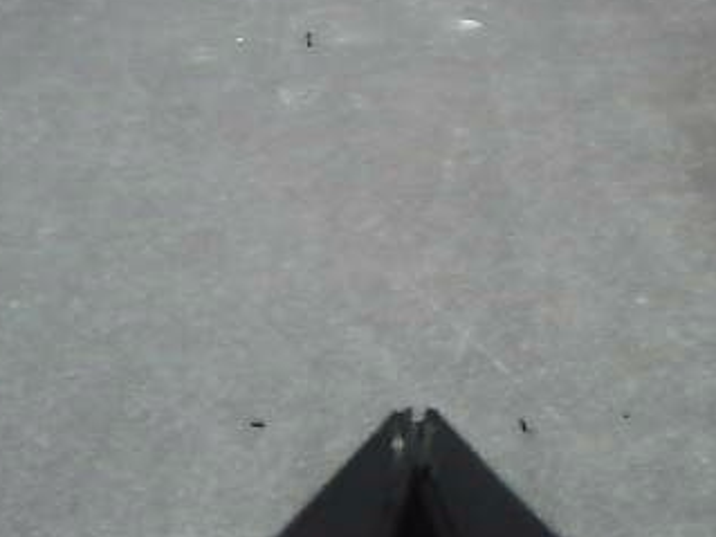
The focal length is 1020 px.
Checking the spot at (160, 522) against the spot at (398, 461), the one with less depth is the spot at (398, 461).
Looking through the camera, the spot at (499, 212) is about 0.349 metres away.
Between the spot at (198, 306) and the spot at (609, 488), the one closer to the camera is the spot at (609, 488).
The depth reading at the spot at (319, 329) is 0.305 metres.
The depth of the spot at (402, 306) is 0.311 metres.
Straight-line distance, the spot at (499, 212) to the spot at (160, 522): 0.158 metres.
